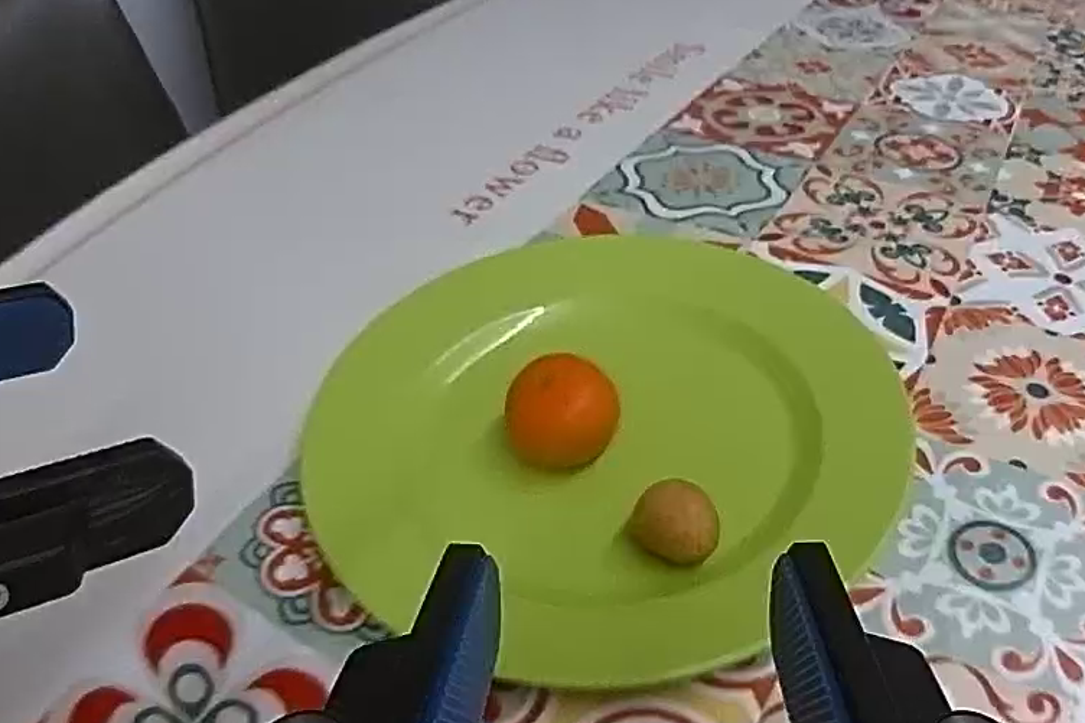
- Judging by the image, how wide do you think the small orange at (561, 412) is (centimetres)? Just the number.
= 4.0
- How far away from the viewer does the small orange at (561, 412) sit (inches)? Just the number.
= 12.0
